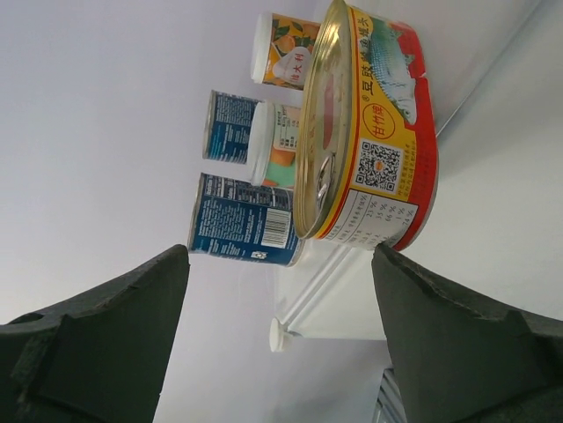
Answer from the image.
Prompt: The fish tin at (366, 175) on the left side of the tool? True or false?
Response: false

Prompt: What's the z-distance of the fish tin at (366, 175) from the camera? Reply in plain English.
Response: Looks like 12.8 centimetres.

